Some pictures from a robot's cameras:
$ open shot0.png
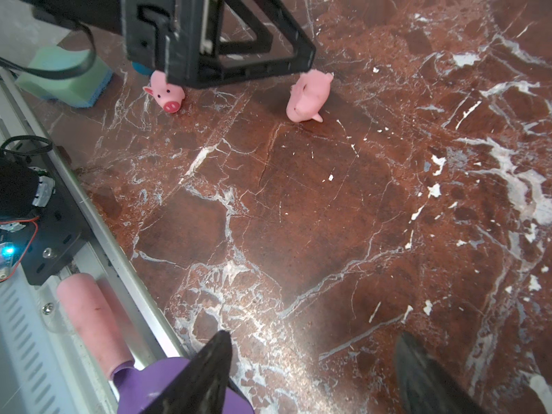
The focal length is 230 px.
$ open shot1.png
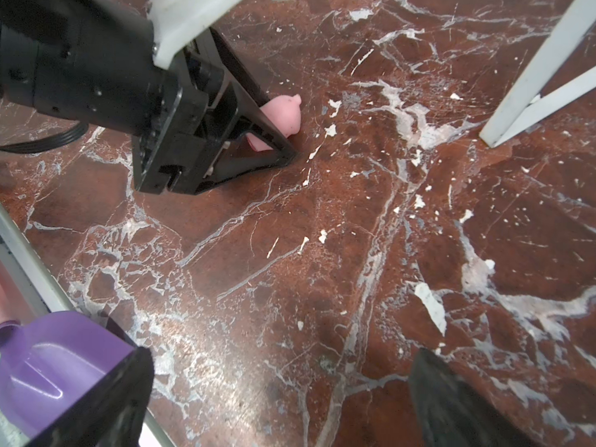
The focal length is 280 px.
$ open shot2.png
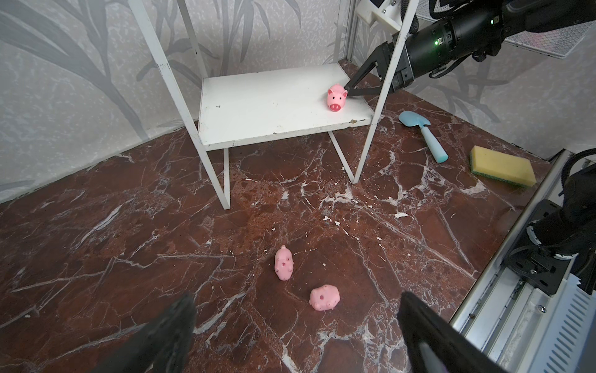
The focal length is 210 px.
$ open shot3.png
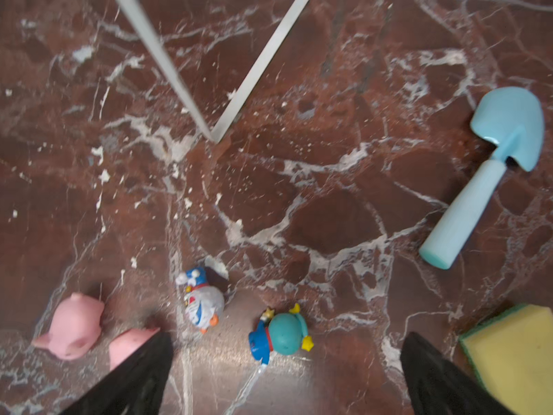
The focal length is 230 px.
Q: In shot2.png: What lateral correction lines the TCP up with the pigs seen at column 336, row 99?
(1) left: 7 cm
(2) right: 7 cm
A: 2
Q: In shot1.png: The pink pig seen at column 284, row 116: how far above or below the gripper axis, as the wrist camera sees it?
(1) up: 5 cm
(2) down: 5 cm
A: 1
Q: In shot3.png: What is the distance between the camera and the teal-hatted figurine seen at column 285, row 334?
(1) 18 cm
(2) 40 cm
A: 1
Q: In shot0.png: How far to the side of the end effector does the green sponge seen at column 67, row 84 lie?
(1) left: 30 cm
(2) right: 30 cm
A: 1
